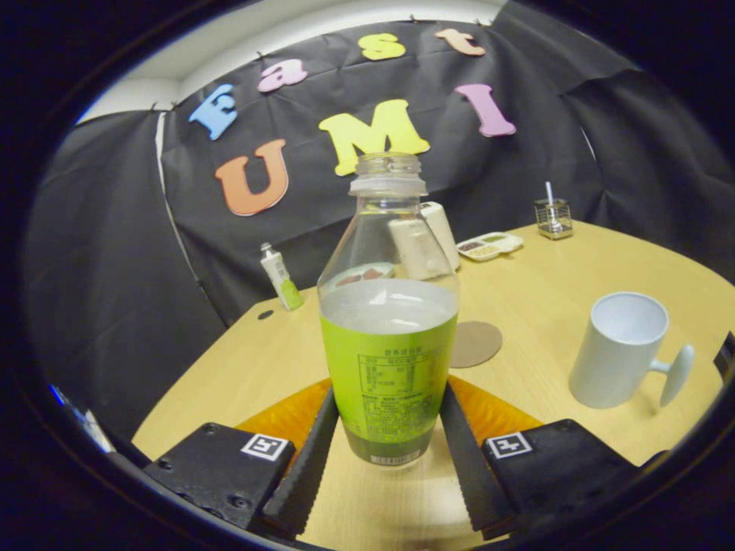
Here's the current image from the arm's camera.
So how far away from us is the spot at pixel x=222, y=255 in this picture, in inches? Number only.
33.3
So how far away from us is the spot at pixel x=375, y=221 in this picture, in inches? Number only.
3.9
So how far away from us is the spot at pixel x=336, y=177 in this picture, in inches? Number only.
30.3
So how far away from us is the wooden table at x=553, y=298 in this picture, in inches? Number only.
11.9
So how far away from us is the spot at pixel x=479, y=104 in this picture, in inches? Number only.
23.7
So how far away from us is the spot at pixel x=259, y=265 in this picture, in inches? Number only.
34.2
